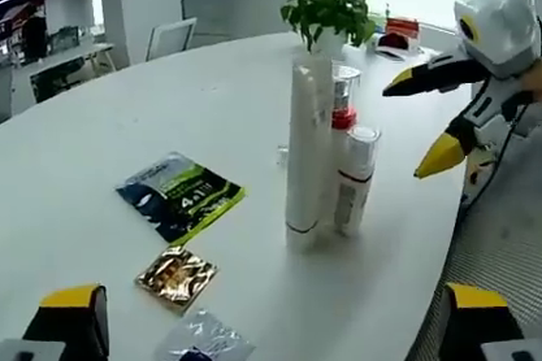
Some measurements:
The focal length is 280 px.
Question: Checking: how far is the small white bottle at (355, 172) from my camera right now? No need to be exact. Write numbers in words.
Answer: Two hundred thirty-four millimetres

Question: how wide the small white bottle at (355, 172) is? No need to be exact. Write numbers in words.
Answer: Thirty millimetres

